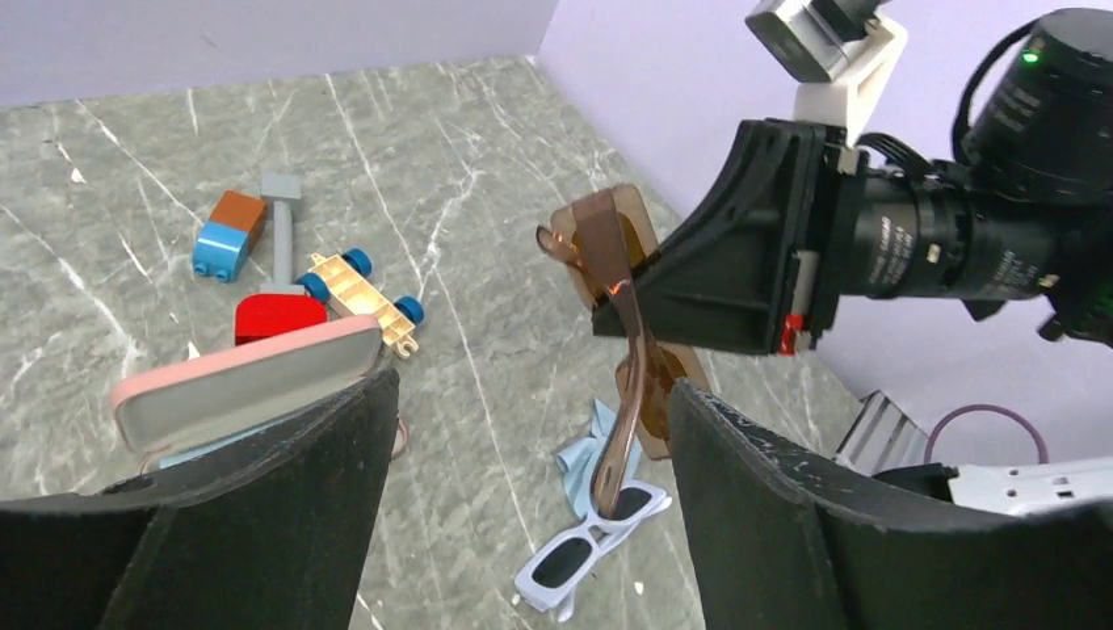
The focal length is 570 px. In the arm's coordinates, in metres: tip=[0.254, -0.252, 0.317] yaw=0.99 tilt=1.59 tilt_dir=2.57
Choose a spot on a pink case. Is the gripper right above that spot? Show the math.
Pink case: at (202, 399)
Where the gripper would land: (354, 623)
Error right in the picture ≈ -0.126 m
Error up in the picture ≈ 0.103 m
Picture right, in the arm's axes = (cos(yaw), sin(yaw)) = (cos(0.99), sin(0.99)) = (0.549, 0.836)
Picture up, in the arm's axes = (-sin(yaw), cos(yaw)) = (-0.836, 0.549)
Move = error right × picture right + error up × picture up = -0.126 × (0.549, 0.836) + 0.103 × (-0.836, 0.549) = (-0.155, -0.049) m
New position = tip + move = (0.254, -0.252) + (-0.155, -0.049) = (0.099, -0.301) m
Distance to move = √((-0.155)² + (-0.049)²) = 0.163 m
Lined up (within 0.02 m)? 0.163 ≥ 0.02, so no
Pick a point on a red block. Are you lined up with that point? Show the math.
Red block: at (272, 315)
Where the gripper would land: (354, 623)
Error right in the picture ≈ -0.112 m
Error up in the picture ≈ 0.191 m
Picture right, in the arm's axes = (cos(yaw), sin(yaw)) = (cos(0.99), sin(0.99)) = (0.549, 0.836)
Picture up, in the arm's axes = (-sin(yaw), cos(yaw)) = (-0.836, 0.549)
Move = error right × picture right + error up × picture up = -0.112 × (0.549, 0.836) + 0.191 × (-0.836, 0.549) = (-0.221, 0.011) m
New position = tip + move = (0.254, -0.252) + (-0.221, 0.011) = (0.033, -0.241) m
Distance to move = √((-0.221)² + 0.011²) = 0.221 m
Lined up (within 0.02 m)? 0.221 ≥ 0.02, so no
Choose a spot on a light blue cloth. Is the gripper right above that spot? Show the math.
Light blue cloth: at (578, 460)
Where the gripper would land: (354, 623)
Error right in the picture ≈ 0.151 m
Error up in the picture ≈ 0.138 m
Picture right, in the arm's axes = (cos(yaw), sin(yaw)) = (cos(0.99), sin(0.99)) = (0.549, 0.836)
Picture up, in the arm's axes = (-sin(yaw), cos(yaw)) = (-0.836, 0.549)
Move = error right × picture right + error up × picture up = 0.151 × (0.549, 0.836) + 0.138 × (-0.836, 0.549) = (-0.032, 0.202) m
New position = tip + move = (0.254, -0.252) + (-0.032, 0.202) = (0.222, -0.050) m
Distance to move = √((-0.032)² + 0.202²) = 0.205 m
Lined up (within 0.02 m)? 0.205 ≥ 0.02, so no
